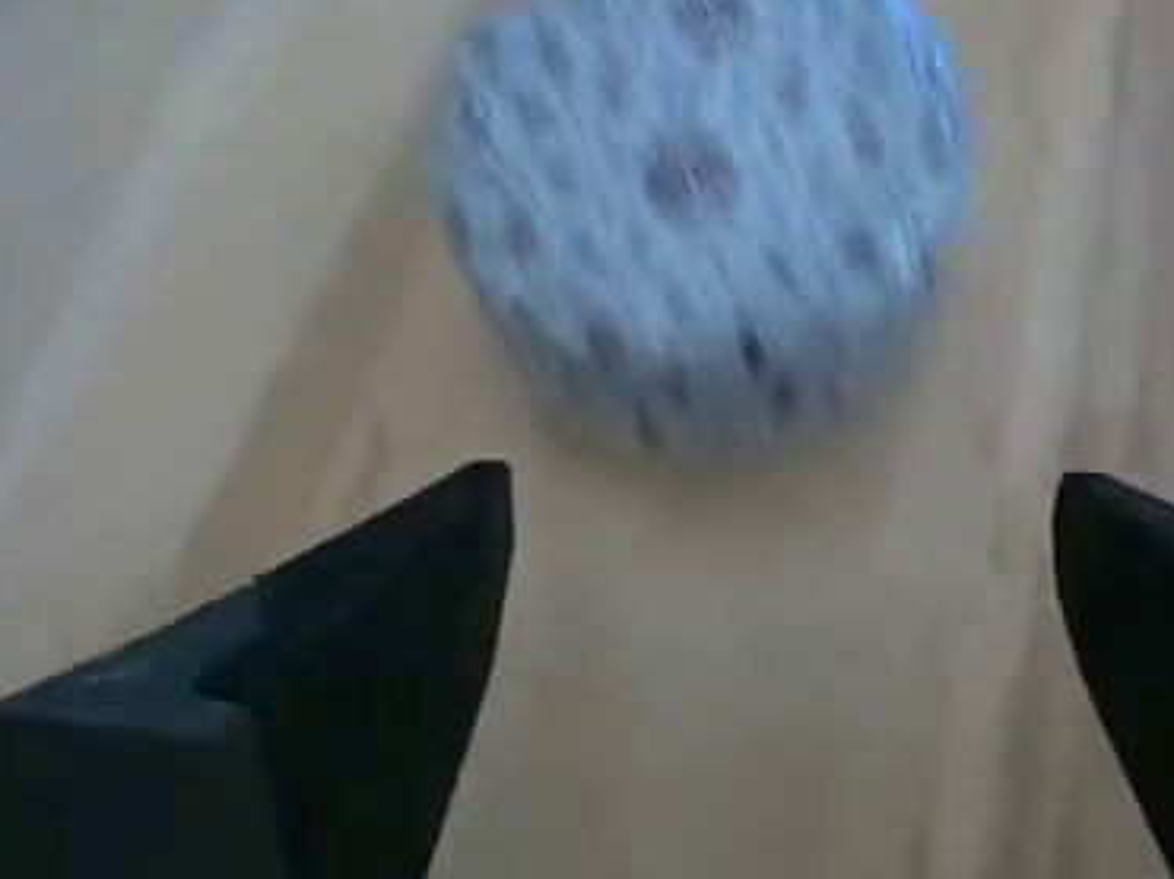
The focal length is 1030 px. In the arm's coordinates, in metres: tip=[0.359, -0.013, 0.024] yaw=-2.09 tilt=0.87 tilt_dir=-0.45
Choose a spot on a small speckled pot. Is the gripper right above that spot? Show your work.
Small speckled pot: at (696, 176)
Going straight down, the gripper lands at: (788, 601)
Offset right in the image ≈ -0.009 m
Offset up in the image ≈ 0.041 m
Image right, in the arm's axes = (cos(yaw), sin(yaw)) = (cos(-2.09), sin(-2.09)) = (-0.496, -0.868)
Image up, in the arm's axes = (-sin(yaw), cos(yaw)) = (0.868, -0.496)
Move = offset right × image right + offset up × image up = -0.009 × (-0.496, -0.868) + 0.041 × (0.868, -0.496) = (0.040, -0.013) m
Goal = tip + move = (0.359, -0.013) + (0.040, -0.013) = (0.399, -0.026) m
Length of the move = √(0.040² + (-0.013)²) = 0.042 m
Lined up (within 0.02 m)? 0.042 ≥ 0.02, so no
